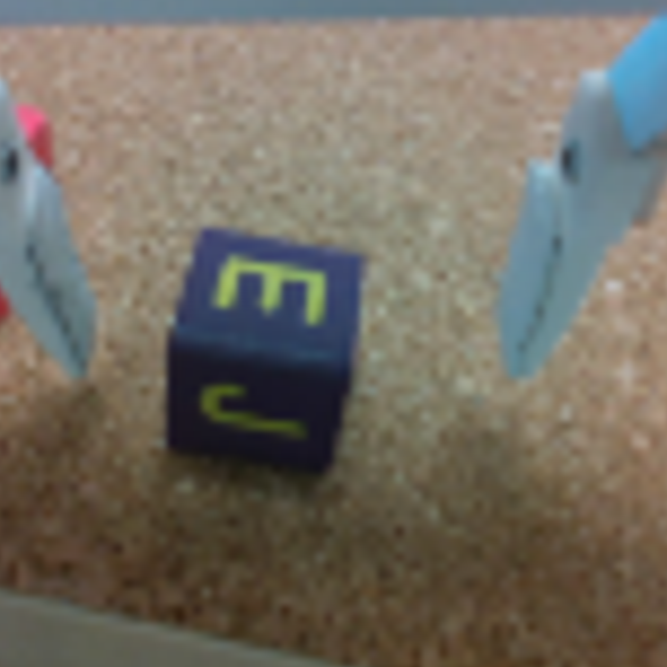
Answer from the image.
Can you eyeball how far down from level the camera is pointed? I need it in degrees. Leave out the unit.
47
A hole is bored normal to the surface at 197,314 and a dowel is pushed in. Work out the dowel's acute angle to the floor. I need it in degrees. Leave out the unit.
85
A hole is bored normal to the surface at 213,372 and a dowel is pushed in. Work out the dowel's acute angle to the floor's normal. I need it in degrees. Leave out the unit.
85
